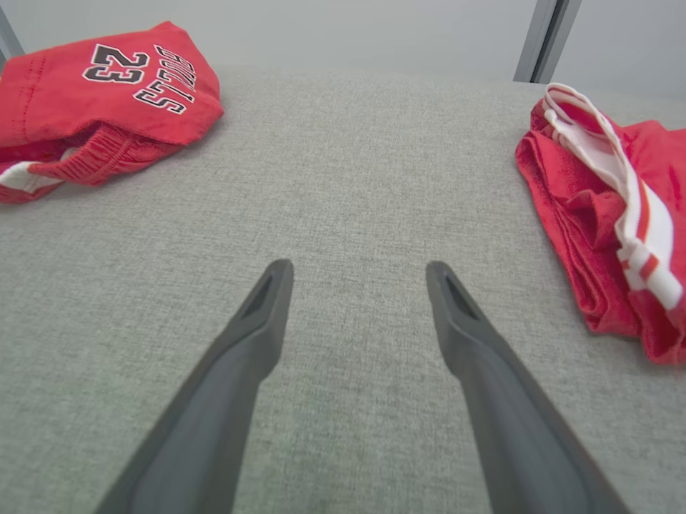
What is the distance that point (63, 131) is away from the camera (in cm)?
19.3

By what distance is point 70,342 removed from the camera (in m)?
0.145

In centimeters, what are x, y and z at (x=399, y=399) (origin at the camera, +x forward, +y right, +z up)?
(12.3, 2.0, -5.0)

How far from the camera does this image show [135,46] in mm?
230

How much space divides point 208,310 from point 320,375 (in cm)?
5.6

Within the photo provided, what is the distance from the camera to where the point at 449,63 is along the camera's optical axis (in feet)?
1.912

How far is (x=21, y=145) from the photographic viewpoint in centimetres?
19.4

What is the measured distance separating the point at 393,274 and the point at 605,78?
2.165 ft

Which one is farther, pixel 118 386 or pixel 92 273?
pixel 92 273

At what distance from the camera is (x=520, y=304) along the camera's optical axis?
14.2cm

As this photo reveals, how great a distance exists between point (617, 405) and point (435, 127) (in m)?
0.200

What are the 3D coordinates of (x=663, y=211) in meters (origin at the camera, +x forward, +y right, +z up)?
(0.120, 0.123, 0.017)

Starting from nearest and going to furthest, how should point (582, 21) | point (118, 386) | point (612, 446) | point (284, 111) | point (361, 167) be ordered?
point (612, 446) < point (118, 386) < point (361, 167) < point (284, 111) < point (582, 21)

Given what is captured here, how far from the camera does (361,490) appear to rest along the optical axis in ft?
0.352

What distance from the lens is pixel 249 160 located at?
8.75 inches

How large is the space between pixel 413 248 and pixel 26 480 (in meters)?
0.165

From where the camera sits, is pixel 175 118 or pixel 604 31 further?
pixel 604 31

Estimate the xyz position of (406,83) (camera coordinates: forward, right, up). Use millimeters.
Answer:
(318, 60, 164)

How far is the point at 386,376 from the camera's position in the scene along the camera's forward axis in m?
0.128

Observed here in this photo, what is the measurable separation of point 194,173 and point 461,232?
16.2 centimetres

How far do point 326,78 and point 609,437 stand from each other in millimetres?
343

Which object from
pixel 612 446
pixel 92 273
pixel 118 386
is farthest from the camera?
pixel 92 273

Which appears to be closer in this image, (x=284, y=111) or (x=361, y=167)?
(x=361, y=167)
